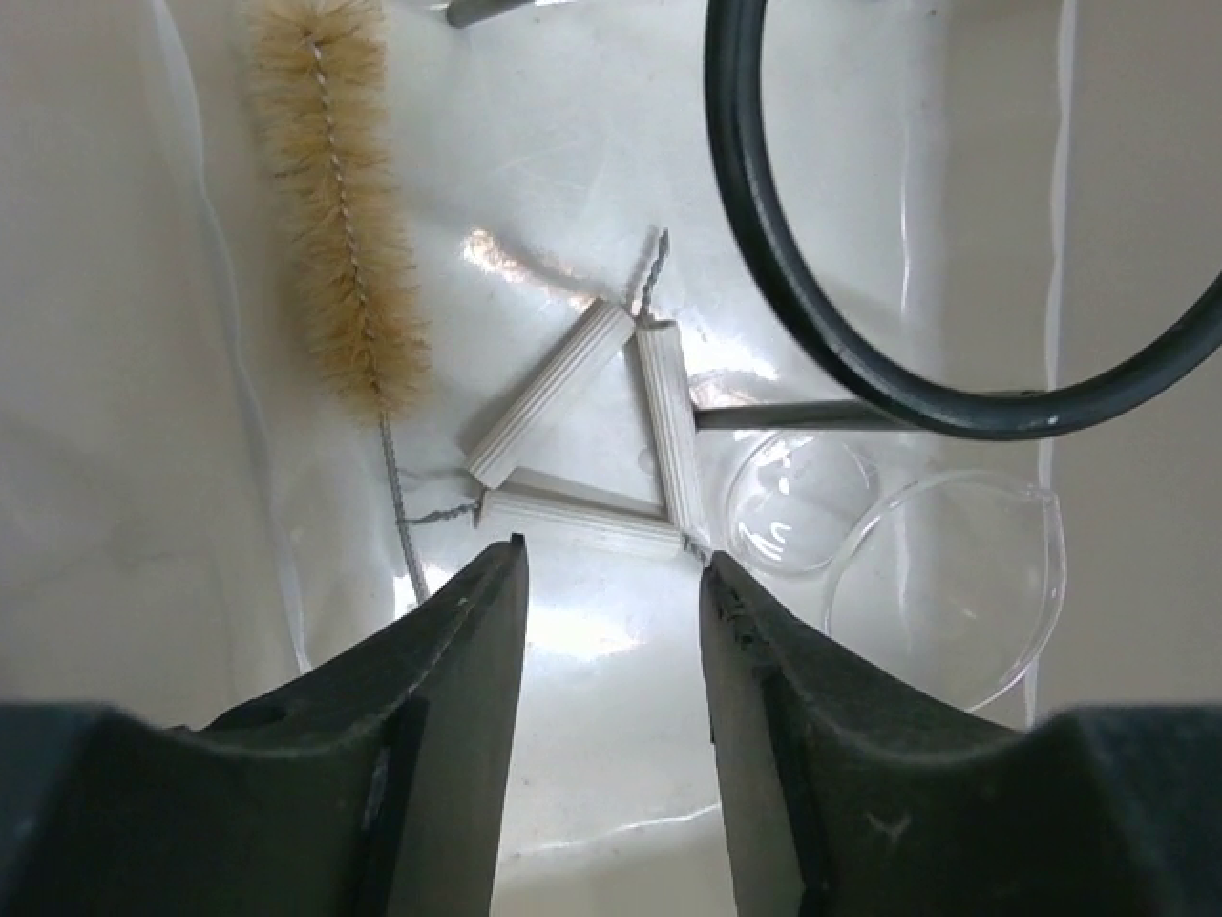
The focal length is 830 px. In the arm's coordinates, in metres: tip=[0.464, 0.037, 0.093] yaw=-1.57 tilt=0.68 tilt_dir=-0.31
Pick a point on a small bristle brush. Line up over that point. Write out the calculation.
Small bristle brush: pixel (317, 58)
Where the gripper would land: (545, 473)
Offset right in the image ≈ -0.048 m
Offset up in the image ≈ 0.096 m
Image right, in the arm's axes = (cos(yaw), sin(yaw)) = (cos(-1.57), sin(-1.57)) = (0.001, -1.000)
Image up, in the arm's axes = (-sin(yaw), cos(yaw)) = (1.000, 0.001)
Move = offset right × image right + offset up × image up = -0.048 × (0.001, -1.000) + 0.096 × (1.000, 0.001) = (0.096, 0.048) m
New position = tip + move = (0.464, 0.037) + (0.096, 0.048) = (0.560, 0.085) m
Distance to move = √(0.096² + 0.048²) = 0.107 m
Lined up already (within 0.02 m)? 0.107 ≥ 0.02, so no
